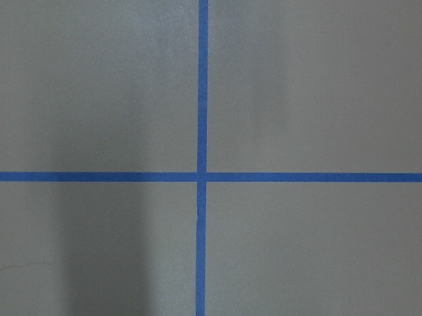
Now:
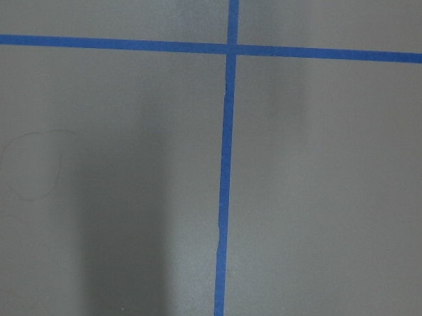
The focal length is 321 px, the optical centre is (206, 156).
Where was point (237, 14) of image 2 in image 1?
[206, 144]
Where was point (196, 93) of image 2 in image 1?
[169, 220]
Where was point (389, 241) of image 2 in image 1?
out of view
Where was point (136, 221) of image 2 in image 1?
out of view
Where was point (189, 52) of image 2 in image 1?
[161, 181]
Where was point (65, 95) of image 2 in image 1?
[41, 227]
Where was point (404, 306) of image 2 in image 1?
out of view
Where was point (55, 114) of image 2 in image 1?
[31, 247]
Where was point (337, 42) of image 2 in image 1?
[299, 165]
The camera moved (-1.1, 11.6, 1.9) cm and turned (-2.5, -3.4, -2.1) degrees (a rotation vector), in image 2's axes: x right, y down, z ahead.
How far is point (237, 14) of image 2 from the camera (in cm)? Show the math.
Same point in image 1: (206, 144)
Lens distortion: small
Corrected for the turn = (206, 144) rotated by (2.5, 3.4, 2.1) degrees = (226, 130)
Disparity in y = 130 - 14 = 116 px
Pixels from centre = 130 - 156 = -26 px
Depth = (focal length * move down - pixels from centre * move ahead) / disparity = (321 * 11.6 - (-26) * 1.9) / 116 = (3723.6 - (-49.4)) / 116 = 3773 / 116 = 32.5 cm
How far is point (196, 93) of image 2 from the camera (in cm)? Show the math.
Same point in image 1: (169, 220)
Lens distortion: small
Corrected for the turn = (169, 220) rotated by (2.5, 3.4, 2.1) degrees = (186, 204)
Disparity in y = 204 - 93 = 111 px
Pixels from centre = 204 - 156 = 48 px
Depth = (focal length * move down - pixels from centre * move ahead) / disparity = (321 * 11.6 - 48 * 1.9) / 111 = (3723.6 - 91.2) / 111 = 3632.4 / 111 = 32.7 cm
